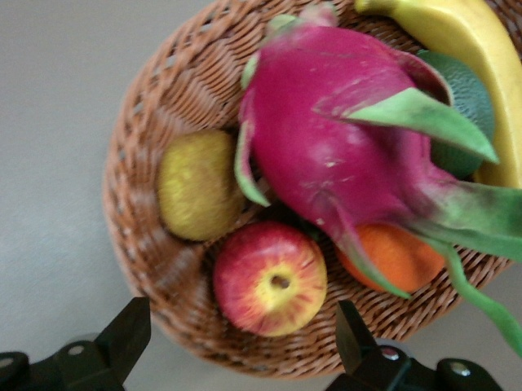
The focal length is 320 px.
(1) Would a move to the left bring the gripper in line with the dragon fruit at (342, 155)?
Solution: nope
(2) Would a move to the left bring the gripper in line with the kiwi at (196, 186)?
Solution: yep
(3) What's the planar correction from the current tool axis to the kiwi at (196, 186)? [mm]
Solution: Go 28 millimeters left and 68 millimeters up.
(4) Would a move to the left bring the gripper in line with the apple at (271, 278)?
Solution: nope
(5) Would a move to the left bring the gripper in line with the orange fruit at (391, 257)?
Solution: nope
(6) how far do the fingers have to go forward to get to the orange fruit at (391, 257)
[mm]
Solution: Around 31 millimeters to go.
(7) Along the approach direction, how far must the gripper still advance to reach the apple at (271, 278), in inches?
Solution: About 0.9 inches, forward only.
